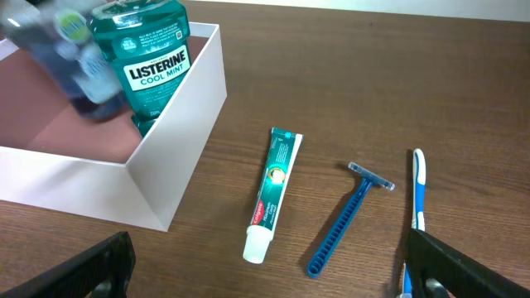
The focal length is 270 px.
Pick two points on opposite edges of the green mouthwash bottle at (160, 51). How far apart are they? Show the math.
Actual size ≈ 6.6 cm
Opposite edges: (116, 73), (186, 39)
Size in the image = sqrt((186 - 116)^2 + (73 - 39)^2) = 78 px
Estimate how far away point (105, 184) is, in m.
0.180
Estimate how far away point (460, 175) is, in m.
0.269
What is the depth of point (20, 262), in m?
0.210
